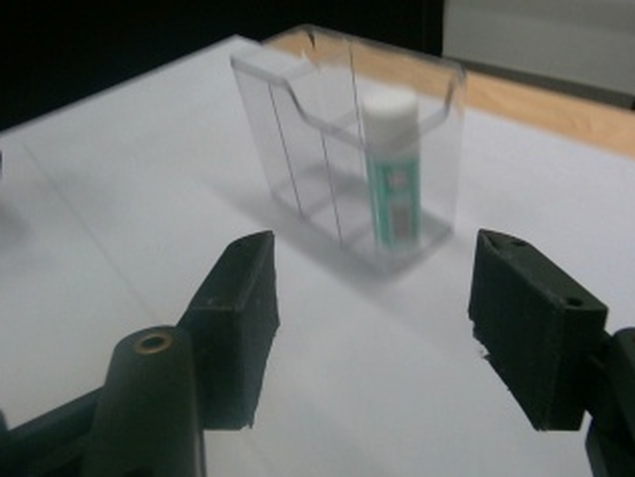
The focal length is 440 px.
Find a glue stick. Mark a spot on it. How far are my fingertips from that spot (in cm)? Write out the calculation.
Where the fingertips would meet: pixel (370, 265), depth: about 11.2 cm
Glue stick: pixel (391, 105), depth: about 23.7 cm
Forward = object depth - fingertip depth = 23.7 - 11.2 = 12.5 cm
Right of the fingertips: about 2.1 cm
Down from the fingertips: about -8.0 cm
Total distance = sqrt(forward^2 + right^2 + down^2) = sqrt(12.5^2 + 2.1^2 + (-8.0)^2) = 15.0 cm
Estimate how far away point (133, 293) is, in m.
0.267
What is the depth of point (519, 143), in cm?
33.0
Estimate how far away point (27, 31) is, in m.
0.810
